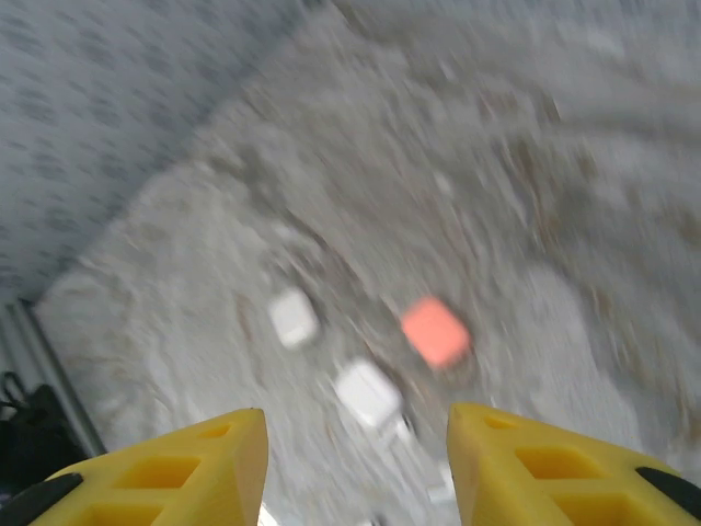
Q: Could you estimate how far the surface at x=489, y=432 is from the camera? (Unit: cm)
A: About 7.6 centimeters
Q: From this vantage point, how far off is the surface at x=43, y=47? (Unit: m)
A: About 0.568 meters
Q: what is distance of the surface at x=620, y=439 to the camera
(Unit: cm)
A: About 29.8 centimeters
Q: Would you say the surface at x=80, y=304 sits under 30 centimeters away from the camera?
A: Nope
